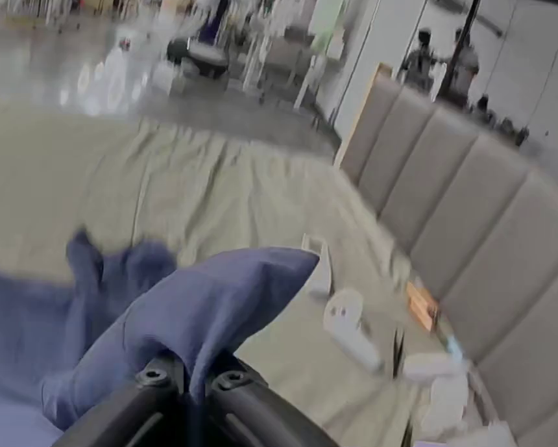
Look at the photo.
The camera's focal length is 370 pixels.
What's the depth to pixel [154, 136]? Use feet. Roughly is fine. about 3 ft
What's the depth to pixel [67, 20]? Use feet. Roughly is fine. about 15 ft
What's the depth to pixel [111, 41]? Use feet. Roughly is fine. about 14 ft
What's the depth to pixel [320, 49]? Use feet. Roughly is fine. about 12 ft
What's the depth to pixel [24, 18]? Use feet. Roughly is fine. about 14 ft
What's the depth to pixel [283, 39]? Use feet. Roughly is fine. about 12 ft
